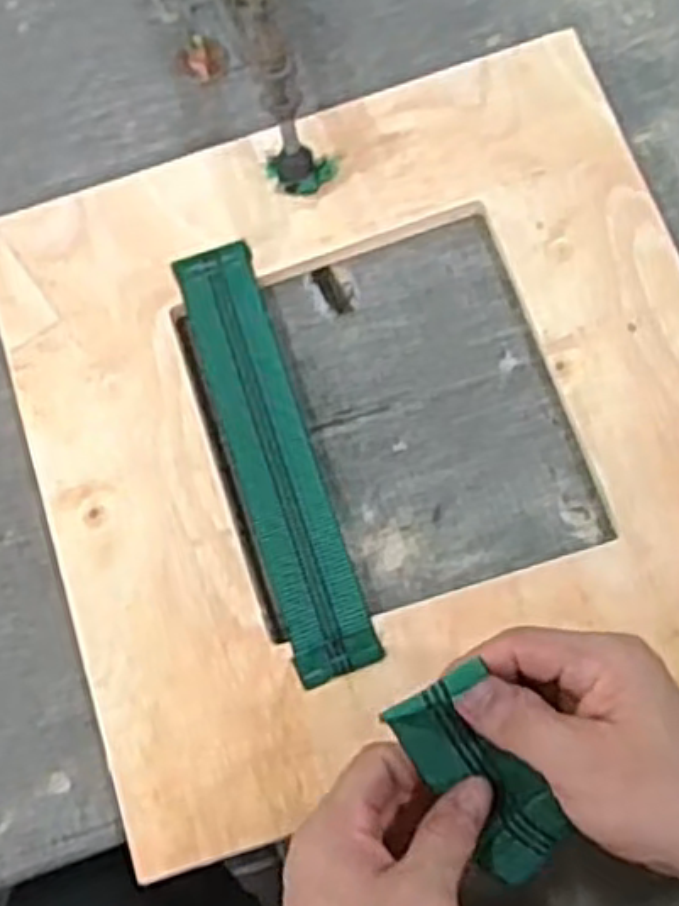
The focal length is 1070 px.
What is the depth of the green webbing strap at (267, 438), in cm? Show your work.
Opposite edges: (202, 253), (344, 673)
Physical span ≈ 25.7 cm
Span in pixels = √((344 - 202)² + (673 - 253)²) = 443 px
Distance = focal length · physical span / span in pixels = 1070 · 25.7 / 443 = 62.1 cm
